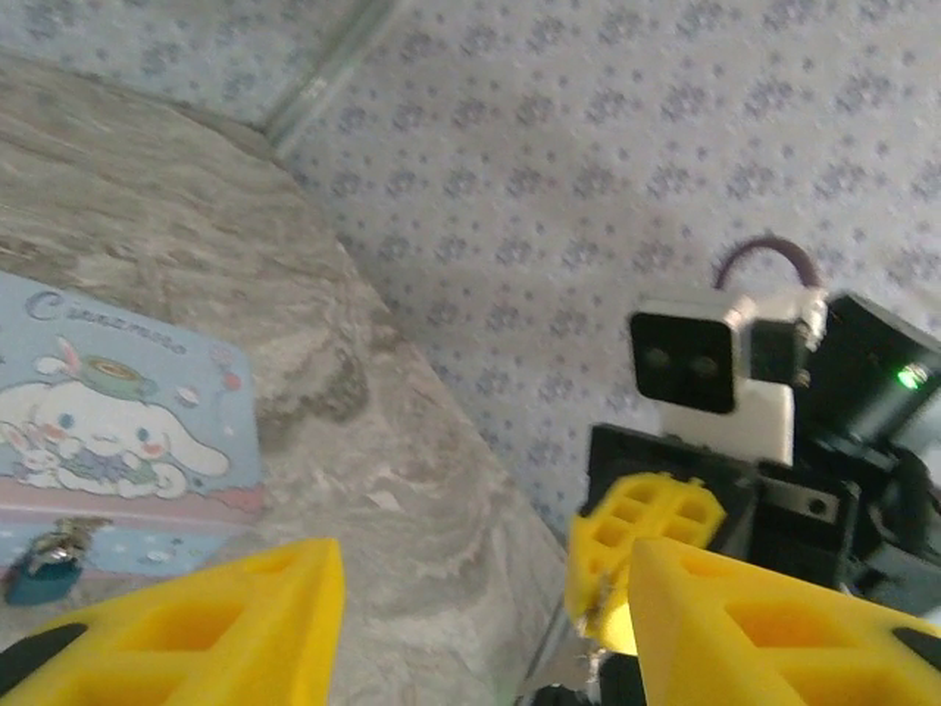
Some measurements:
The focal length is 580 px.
What is the projected distance from the fingertips to the tin at (134,419) along the approach direction in millimetres? Answer: Around 181 mm
What does the arm have to do, in the gripper's frame, to bring its fingertips to the padlock at (41,571) in millimetres? Answer: Left: 207 mm, down: 136 mm, forward: 126 mm
How far left/right must the TCP travel to sit in line with the tin at (134,419) in millimetres? Answer: Left: 180 mm
